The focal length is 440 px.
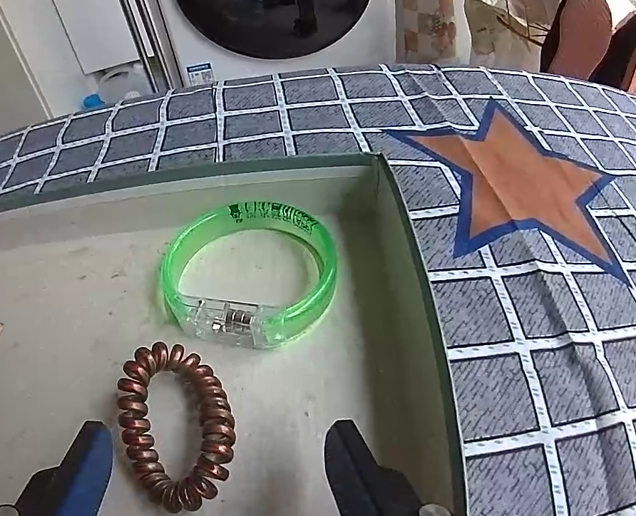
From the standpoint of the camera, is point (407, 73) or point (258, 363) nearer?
point (258, 363)

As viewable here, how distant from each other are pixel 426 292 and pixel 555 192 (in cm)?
14.9

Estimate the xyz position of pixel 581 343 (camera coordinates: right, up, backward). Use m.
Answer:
(0.120, -0.032, -0.169)

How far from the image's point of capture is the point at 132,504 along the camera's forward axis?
12.5 cm

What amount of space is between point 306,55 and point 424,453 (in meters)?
1.150

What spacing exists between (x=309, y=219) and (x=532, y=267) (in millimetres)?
110

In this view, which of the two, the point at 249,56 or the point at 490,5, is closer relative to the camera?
the point at 490,5

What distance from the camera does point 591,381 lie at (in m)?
0.157

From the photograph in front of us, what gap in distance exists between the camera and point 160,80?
1.089 metres

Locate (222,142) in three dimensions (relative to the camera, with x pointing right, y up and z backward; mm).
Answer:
(-58, 74, -268)

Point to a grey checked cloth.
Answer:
[621,404]

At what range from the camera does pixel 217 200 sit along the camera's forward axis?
0.206 metres

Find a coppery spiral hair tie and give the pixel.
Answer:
[175, 425]

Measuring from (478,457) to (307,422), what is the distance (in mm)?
65

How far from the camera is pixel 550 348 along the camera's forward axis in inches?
6.65

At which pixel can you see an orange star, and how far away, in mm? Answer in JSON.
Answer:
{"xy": [514, 183], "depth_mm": 238}

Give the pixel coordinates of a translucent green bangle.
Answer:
(250,283)

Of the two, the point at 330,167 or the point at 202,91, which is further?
the point at 202,91

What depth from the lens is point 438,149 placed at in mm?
258

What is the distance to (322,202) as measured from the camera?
209mm

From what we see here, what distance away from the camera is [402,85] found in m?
0.311
